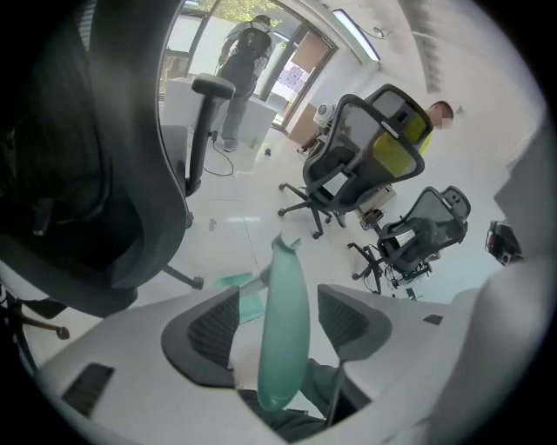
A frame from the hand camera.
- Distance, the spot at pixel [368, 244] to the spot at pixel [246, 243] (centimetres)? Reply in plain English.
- Around 233 centimetres.
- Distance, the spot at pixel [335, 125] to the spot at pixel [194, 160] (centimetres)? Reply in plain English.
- Around 85 centimetres.
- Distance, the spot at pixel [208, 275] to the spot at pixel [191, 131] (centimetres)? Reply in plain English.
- Around 226 centimetres.
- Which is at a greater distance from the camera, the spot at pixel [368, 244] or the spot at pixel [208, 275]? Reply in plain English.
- The spot at pixel [368, 244] is more distant.
